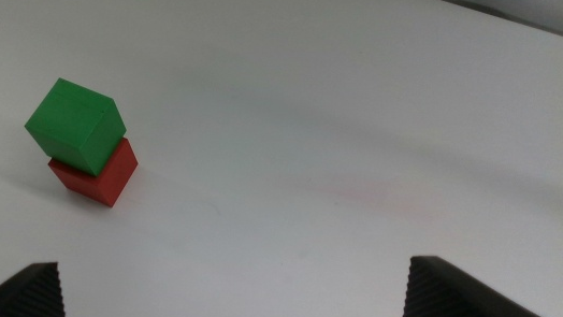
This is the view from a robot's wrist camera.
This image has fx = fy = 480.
Q: depth of the small matte solid-red cube at (101, 187)
[cm] Answer in JSON.
A: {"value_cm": 41.7}
Q: Tell me the width of the green cube at (74, 126) in the real world. [cm] Answer in JSON.
A: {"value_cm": 6.8}
Q: What depth would a depth sensor at the camera report for the green cube at (74, 126) in cm? Answer in JSON.
A: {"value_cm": 37.9}
